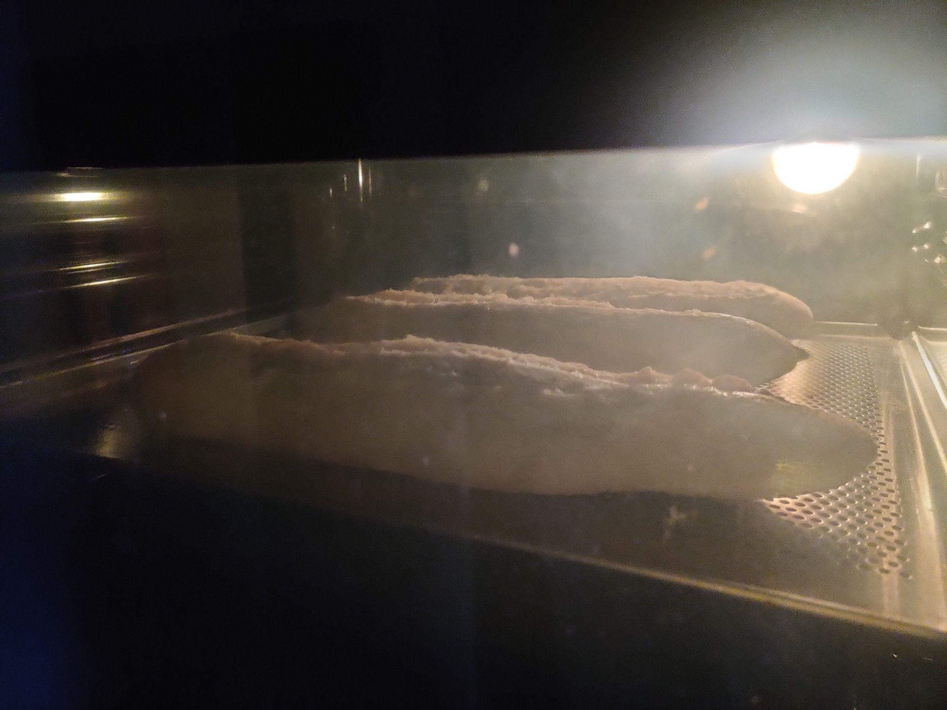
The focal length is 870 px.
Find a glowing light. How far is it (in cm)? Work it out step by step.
Pixel: (814, 166)
Edges: (772, 169), (857, 162)
Size in pixels = √((857 - 772)² + (169 - 162)²) = 85 px
Real size ≈ 5.7 cm
Distance = focal length · real size / size in pixels = 870 · 5.7 / 85 = 58.3 cm
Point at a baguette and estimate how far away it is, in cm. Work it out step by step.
Pixel: (493, 418)
Edges: (135, 379), (874, 453)
Size in pixels = √((874 - 135)² + (453 - 379)²) = 743 px
Real size ≈ 33.3 cm
Distance = focal length · real size / size in pixels = 870 · 33.3 / 743 = 39.0 cm
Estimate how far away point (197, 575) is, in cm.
36.3
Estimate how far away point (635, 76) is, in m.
0.27
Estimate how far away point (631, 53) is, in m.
0.27
